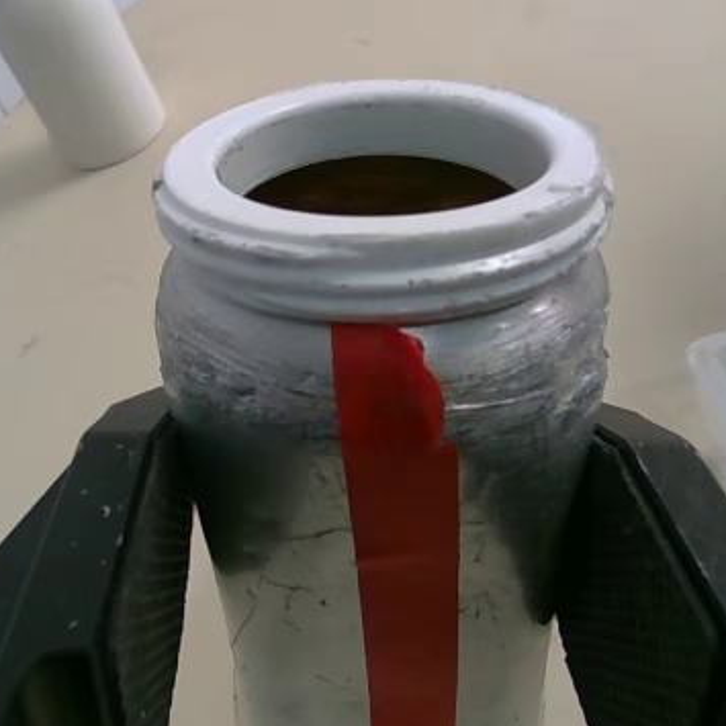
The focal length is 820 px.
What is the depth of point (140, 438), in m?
0.08
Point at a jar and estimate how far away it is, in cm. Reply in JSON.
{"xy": [383, 379], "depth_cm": 6.4}
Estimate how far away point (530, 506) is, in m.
0.07
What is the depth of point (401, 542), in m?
0.07
